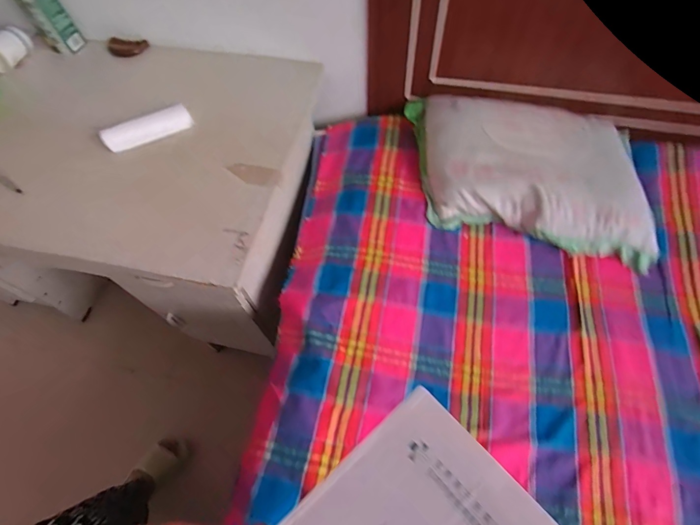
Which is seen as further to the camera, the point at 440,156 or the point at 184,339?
the point at 184,339

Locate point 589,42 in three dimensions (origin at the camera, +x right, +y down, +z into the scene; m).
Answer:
(0.427, -0.393, 0.679)

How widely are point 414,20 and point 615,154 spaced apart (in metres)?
0.433

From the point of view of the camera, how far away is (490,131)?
719 mm

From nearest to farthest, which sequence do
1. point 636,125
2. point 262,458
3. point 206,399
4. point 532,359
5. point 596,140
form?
point 262,458 < point 532,359 < point 596,140 < point 636,125 < point 206,399

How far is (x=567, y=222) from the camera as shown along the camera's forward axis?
0.672 metres

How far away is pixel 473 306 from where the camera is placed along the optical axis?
0.657 m

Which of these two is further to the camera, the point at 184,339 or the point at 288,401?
the point at 184,339

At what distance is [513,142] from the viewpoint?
2.314 feet

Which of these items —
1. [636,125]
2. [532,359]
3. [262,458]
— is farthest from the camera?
[636,125]

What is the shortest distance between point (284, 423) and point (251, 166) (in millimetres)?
430

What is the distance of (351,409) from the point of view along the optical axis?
0.576 meters

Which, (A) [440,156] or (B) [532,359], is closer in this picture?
(B) [532,359]

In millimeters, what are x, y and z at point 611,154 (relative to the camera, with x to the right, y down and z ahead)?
(461, -190, 671)

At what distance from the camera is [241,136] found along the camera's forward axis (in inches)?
27.84

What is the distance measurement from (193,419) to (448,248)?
1.142 m

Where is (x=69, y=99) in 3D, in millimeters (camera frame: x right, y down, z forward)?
(-605, -352, 820)

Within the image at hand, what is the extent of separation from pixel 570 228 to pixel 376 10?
532 mm

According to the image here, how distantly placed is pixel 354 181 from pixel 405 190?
0.358 feet

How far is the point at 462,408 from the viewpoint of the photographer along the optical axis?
58.1 centimetres

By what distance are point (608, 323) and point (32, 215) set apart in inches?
38.67

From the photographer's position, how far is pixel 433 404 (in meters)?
0.391

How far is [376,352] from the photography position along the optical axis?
24.29 inches
